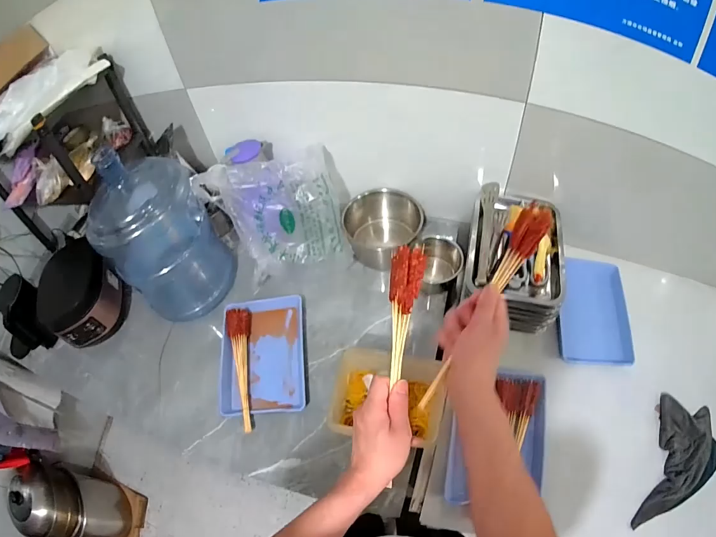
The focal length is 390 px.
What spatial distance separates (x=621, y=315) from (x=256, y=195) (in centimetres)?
89.3

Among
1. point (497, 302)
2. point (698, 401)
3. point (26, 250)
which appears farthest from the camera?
point (26, 250)

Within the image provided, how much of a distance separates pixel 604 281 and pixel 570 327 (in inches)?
7.36

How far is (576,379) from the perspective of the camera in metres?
0.723

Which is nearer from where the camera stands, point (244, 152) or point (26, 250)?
point (244, 152)

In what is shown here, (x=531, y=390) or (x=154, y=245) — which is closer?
(x=531, y=390)

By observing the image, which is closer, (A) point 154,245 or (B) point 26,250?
(A) point 154,245

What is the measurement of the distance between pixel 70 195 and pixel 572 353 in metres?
1.355

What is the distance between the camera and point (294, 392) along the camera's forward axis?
2.676ft

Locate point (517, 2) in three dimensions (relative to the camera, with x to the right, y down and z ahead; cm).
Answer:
(25.9, -46.1, 51.0)

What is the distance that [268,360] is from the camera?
86.6cm

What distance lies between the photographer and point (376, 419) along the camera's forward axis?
41.5 centimetres

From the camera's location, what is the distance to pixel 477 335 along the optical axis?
42.0 centimetres

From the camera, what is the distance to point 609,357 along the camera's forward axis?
0.740m

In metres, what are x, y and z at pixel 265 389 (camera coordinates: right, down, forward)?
(-0.208, 0.267, 0.830)

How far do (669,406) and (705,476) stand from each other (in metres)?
0.223

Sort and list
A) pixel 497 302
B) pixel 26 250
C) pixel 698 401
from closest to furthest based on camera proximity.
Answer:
pixel 497 302, pixel 698 401, pixel 26 250

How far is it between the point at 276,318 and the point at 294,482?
1.278ft

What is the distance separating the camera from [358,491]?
0.381m

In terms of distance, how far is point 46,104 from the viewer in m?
0.645

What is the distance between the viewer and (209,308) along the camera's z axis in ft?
3.290

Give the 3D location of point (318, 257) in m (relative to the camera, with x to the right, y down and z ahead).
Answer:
(-0.091, -0.026, 0.892)

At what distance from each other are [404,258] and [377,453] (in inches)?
8.94
